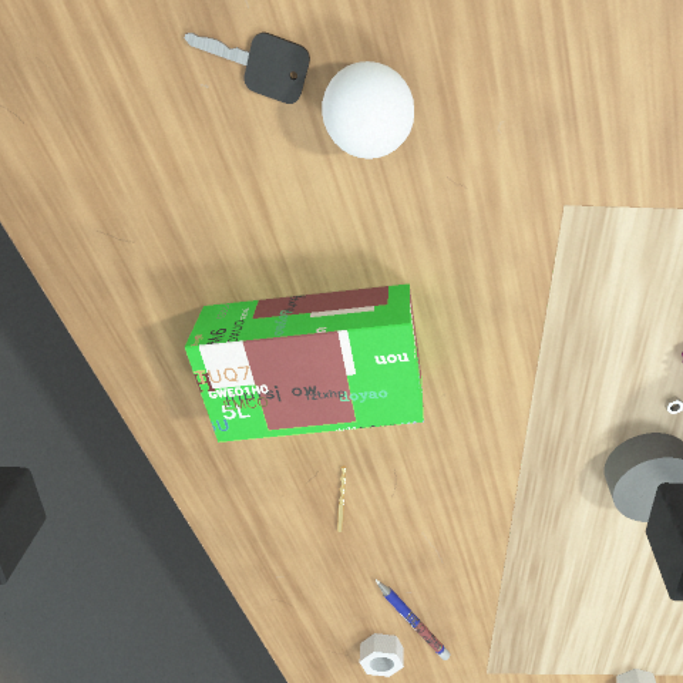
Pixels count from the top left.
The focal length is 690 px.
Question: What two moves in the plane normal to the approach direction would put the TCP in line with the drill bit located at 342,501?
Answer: left 4.0 cm, down 26.5 cm

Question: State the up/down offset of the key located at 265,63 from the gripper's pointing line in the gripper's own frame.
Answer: up 2.7 cm

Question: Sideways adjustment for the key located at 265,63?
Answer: left 6.0 cm

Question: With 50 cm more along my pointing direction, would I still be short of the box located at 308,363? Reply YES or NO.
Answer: NO

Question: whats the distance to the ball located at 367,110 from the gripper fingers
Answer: 22.5 cm

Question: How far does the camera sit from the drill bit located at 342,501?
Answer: 48.7 cm

